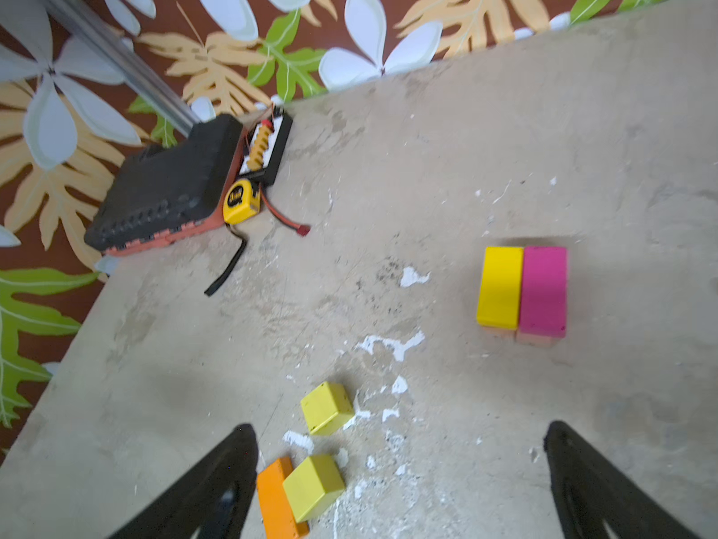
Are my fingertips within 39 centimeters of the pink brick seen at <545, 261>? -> yes
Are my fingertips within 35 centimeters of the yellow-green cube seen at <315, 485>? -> yes
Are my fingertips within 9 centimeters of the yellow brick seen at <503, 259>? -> no
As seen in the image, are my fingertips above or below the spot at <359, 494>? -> above
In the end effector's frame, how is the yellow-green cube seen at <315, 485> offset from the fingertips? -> left: 6.1 centimeters, down: 15.2 centimeters, forward: 7.3 centimeters
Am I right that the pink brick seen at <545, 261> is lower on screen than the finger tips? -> no
